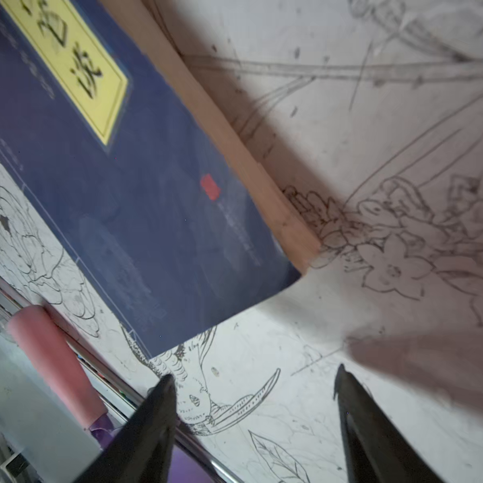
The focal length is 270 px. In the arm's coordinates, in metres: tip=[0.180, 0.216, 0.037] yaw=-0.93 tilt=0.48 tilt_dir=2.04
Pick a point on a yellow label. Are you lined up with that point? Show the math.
Yellow label: pixel (86, 71)
Where the gripper would land: (281, 336)
Error right in the image ≈ -0.068 m
Error up in the image ≈ 0.096 m
Image right, in the arm's axes = (cos(yaw), sin(yaw)) = (cos(-0.93), sin(-0.93)) = (0.598, -0.802)
Image up, in the arm's axes = (-sin(yaw), cos(yaw)) = (0.802, 0.598)
Move = error right × image right + error up × image up = -0.068 × (0.598, -0.802) + 0.096 × (0.802, 0.598) = (0.036, 0.112) m
New position = tip + move = (0.180, 0.216) + (0.036, 0.112) = (0.216, 0.328) m
Distance to move = √(0.036² + 0.112²) = 0.118 m
Lined up (within 0.02 m)? 0.118 ≥ 0.02, so no
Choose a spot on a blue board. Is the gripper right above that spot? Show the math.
Blue board: pixel (143, 202)
Where the gripper would land: (281, 336)
Error right in the image ≈ -0.053 m
Error up in the image ≈ 0.053 m
Image right, in the arm's axes = (cos(yaw), sin(yaw)) = (cos(-0.93), sin(-0.93)) = (0.598, -0.802)
Image up, in the arm's axes = (-sin(yaw), cos(yaw)) = (0.802, 0.598)
Move = error right × image right + error up × image up = -0.053 × (0.598, -0.802) + 0.053 × (0.802, 0.598) = (0.011, 0.074) m
New position = tip + move = (0.180, 0.216) + (0.011, 0.074) = (0.191, 0.290) m
Distance to move = √(0.011² + 0.074²) = 0.075 m
Lined up (within 0.02 m)? 0.075 ≥ 0.02, so no
